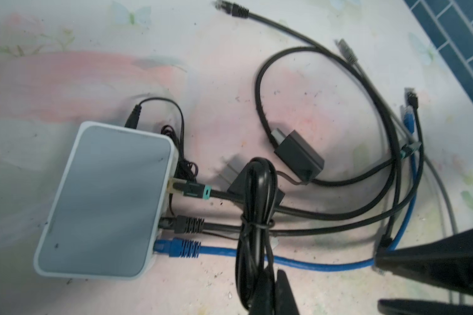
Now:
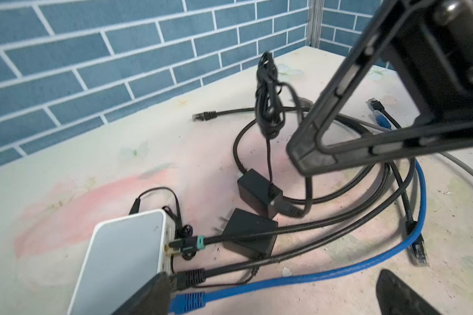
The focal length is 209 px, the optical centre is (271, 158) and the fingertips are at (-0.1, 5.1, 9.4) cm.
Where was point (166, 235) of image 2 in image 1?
[170, 171]
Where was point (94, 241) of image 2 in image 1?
[81, 144]
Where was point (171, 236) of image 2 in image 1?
[173, 170]
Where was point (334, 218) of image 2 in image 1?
[335, 216]
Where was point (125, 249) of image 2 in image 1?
[120, 170]
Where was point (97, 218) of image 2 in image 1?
[78, 99]
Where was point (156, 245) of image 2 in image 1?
[159, 182]
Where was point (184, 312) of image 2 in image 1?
[178, 256]
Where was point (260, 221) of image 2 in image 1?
[271, 189]
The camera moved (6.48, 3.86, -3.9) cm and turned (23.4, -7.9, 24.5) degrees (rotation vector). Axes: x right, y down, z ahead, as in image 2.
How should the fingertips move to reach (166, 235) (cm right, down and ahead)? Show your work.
In image 1: (170, 171)
Lens distortion: small
Without the rotation = (170, 171) rotated by (-23.4, 7.9, -24.5) degrees = (225, 300)
Disparity in y = 300 - 235 = 65 px
Pixels from centre = 300 - 158 = 142 px
Depth = (focal length * move down - pixels from centre * move ahead) / disparity = (209 * 3.86 - 142 * (-3.9)) / 65 = (806.74 - (-553.8)) / 65 = 1360.54 / 65 = 20.9 cm
Right of the camera: about -10.5 cm
Down from the camera: about 7.1 cm
From the fingertips = (right, down, depth) - fingertips = (-10.5, 7.1, 20.9) - (-0.1, 5.1, 9.4) = (-10.4, 2.0, 11.5) cm
Between the fingers? no
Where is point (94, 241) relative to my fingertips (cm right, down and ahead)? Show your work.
In image 1: (81, 144)
Lens distortion: small, but non-square pixels can throw off triangulation
Depth by eye: about 19.6 cm
Right of the camera: about -16.6 cm
Down from the camera: about 7.2 cm
From the fingertips = (right, down, depth) - fingertips = (-16.6, 7.2, 19.6) - (-0.1, 5.1, 9.4) = (-16.5, 2.1, 10.2) cm
Between the fingers? no
